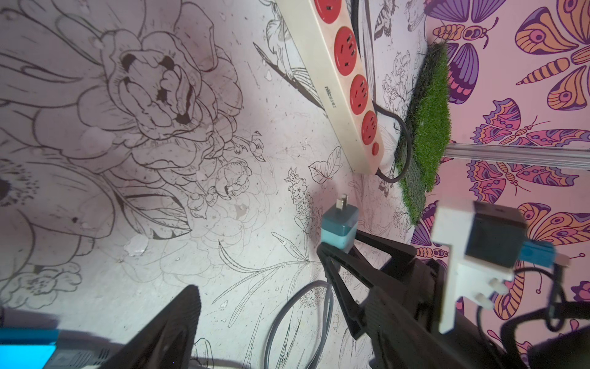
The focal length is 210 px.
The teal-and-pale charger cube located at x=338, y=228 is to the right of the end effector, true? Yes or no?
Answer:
yes
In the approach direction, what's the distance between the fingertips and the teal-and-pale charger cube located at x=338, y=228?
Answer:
about 3.8 inches
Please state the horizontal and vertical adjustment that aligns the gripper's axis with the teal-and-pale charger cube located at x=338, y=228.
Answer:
right by 2.0 inches and down by 1.6 inches
